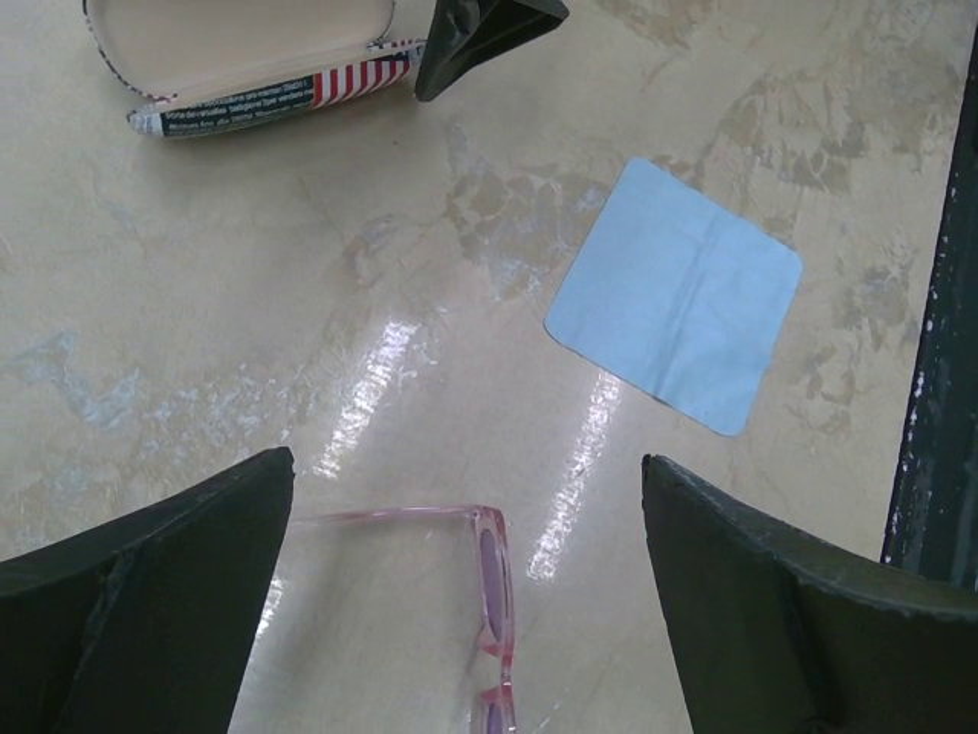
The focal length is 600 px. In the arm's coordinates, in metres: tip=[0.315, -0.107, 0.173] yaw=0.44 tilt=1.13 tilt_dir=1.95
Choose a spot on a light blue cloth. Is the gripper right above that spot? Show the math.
Light blue cloth: at (677, 291)
Where the gripper would land: (432, 507)
Offset right in the image: about 0.144 m
Offset up in the image: about 0.130 m
Image right, in the arm's axes = (cos(yaw), sin(yaw)) = (cos(0.44), sin(0.44)) = (0.905, 0.426)
Image up, in the arm's axes = (-sin(yaw), cos(yaw)) = (-0.426, 0.905)
Move = offset right * image right + offset up * image up = 0.144 * (0.905, 0.426) + 0.130 * (-0.426, 0.905) = (0.075, 0.179) m
New position = tip + move = (0.315, -0.107) + (0.075, 0.179) = (0.390, 0.072) m
Length of the move = sqrt(0.075^2 + 0.179^2) = 0.194 m
Lined up (within 0.02 m)? 0.194 >= 0.02, so no
